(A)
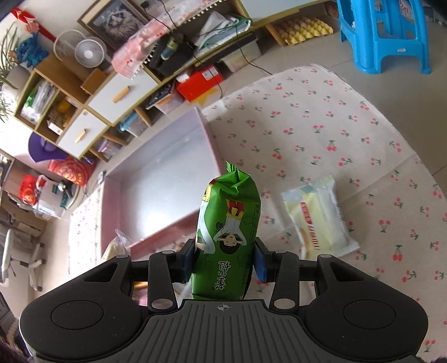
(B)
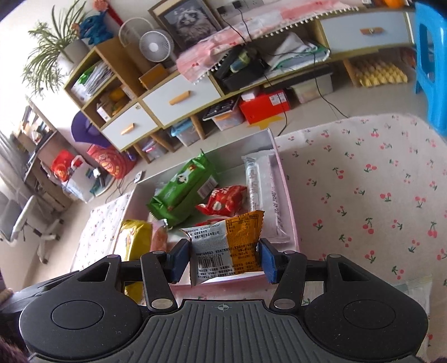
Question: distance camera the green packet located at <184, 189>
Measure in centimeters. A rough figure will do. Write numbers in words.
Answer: twenty-seven centimetres

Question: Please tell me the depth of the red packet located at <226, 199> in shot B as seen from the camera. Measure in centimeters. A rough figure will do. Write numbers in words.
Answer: twenty-four centimetres

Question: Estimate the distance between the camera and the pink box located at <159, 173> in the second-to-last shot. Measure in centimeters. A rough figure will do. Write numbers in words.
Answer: thirty-eight centimetres

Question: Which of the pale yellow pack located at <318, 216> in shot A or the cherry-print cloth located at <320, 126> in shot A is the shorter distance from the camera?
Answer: the pale yellow pack

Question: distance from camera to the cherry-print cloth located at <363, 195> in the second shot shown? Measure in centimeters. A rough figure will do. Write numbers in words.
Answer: nineteen centimetres

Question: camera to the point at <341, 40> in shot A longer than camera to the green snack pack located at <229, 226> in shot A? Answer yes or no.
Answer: yes

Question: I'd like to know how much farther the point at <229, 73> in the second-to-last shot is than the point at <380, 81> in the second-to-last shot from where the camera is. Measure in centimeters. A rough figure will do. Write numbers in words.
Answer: forty-two centimetres

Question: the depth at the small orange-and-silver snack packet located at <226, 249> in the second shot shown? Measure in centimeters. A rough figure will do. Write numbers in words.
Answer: thirteen centimetres

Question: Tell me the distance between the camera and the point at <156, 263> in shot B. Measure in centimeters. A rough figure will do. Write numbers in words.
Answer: eight centimetres

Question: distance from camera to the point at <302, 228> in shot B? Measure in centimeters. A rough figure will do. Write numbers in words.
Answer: twenty-one centimetres

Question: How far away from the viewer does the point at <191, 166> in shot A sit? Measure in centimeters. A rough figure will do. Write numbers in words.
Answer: thirty-four centimetres

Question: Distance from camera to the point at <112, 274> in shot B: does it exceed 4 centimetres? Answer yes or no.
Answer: yes

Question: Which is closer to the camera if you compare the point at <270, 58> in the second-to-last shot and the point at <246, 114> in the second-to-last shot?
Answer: the point at <246, 114> in the second-to-last shot

